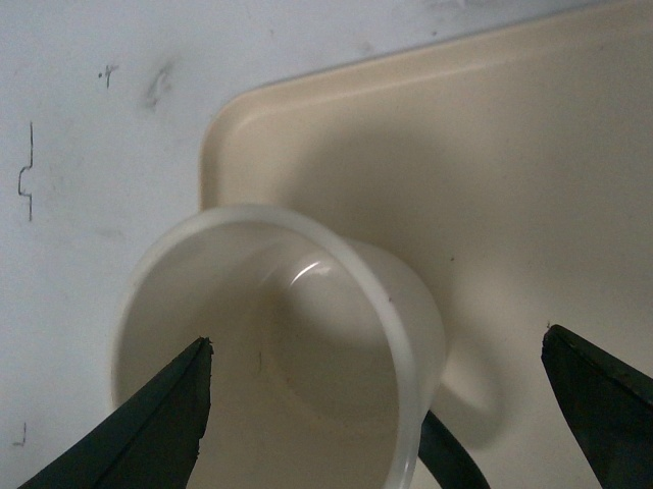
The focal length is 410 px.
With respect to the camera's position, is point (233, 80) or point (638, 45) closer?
point (638, 45)

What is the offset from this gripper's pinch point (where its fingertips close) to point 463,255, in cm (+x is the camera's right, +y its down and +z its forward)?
(4.9, -2.0, 6.8)

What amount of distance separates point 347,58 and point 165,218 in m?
0.134

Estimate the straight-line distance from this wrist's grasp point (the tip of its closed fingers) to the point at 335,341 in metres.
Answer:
0.090

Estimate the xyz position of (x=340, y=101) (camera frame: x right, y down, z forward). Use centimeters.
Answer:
(0.6, -7.1, 19.4)

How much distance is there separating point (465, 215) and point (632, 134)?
64 mm

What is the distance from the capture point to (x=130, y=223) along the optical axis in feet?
0.811

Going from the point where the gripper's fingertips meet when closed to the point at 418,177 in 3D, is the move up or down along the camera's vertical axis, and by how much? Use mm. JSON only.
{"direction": "up", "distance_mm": 54}

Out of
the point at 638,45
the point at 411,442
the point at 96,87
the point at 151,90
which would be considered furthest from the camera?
the point at 96,87

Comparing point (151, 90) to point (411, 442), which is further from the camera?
point (151, 90)

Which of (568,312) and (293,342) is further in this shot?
(293,342)

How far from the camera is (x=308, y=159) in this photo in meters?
0.199

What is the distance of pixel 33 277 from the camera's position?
0.284m

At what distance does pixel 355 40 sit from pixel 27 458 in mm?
338

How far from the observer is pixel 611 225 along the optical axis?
0.488 feet

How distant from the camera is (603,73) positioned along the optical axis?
0.498 feet

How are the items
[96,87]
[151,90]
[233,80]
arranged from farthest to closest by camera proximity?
[96,87], [151,90], [233,80]

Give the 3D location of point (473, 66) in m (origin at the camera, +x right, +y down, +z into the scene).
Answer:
(0.062, -0.077, 0.170)

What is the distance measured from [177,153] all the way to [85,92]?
100 mm

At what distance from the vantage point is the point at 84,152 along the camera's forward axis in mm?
269

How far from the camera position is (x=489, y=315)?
163 mm

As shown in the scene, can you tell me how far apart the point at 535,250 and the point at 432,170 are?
2.07 inches

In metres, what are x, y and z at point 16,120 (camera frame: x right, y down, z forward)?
(-0.234, -0.097, 0.303)

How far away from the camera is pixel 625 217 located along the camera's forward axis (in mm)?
147

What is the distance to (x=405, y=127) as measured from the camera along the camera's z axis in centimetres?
18.1

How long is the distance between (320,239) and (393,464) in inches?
2.30

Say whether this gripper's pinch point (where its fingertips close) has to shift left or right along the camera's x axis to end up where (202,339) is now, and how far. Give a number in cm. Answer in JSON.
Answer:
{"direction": "left", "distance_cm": 3.9}
